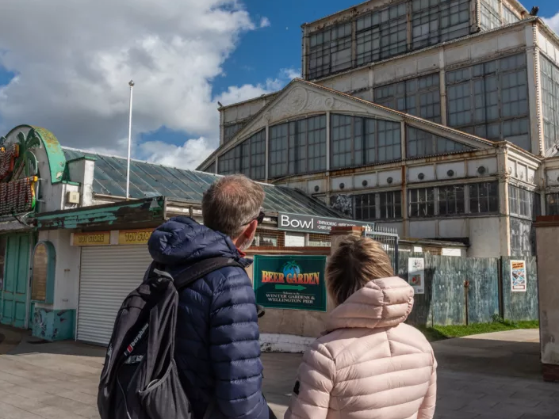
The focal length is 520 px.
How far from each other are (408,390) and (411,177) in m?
21.8

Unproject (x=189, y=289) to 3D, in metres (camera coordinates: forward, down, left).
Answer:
(2.19, 0.34, 0.38)

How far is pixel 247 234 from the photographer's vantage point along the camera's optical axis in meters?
2.57

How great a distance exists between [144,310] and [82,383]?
778 cm

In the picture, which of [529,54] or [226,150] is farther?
[226,150]

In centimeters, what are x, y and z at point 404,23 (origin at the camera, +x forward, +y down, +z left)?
(3066, -1081, -724)

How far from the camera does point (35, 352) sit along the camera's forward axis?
39.7 feet

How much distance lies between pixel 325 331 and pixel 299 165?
25.3 meters

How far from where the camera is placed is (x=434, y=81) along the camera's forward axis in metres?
27.7

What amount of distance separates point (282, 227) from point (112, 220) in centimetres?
429

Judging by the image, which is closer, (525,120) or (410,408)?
(410,408)

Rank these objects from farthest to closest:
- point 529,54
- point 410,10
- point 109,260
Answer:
point 410,10
point 529,54
point 109,260

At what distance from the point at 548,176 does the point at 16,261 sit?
2163 cm

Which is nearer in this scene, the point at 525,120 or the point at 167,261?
the point at 167,261

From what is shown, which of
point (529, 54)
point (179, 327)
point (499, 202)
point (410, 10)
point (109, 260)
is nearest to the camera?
point (179, 327)

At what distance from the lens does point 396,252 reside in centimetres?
1263

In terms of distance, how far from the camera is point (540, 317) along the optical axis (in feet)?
30.0

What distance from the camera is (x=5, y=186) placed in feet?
54.7

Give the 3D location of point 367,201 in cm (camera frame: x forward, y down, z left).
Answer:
(2490, -38, -412)

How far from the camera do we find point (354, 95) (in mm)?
30570

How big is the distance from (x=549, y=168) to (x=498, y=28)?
24.1ft

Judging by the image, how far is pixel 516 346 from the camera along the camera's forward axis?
42.6ft

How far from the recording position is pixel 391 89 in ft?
95.8
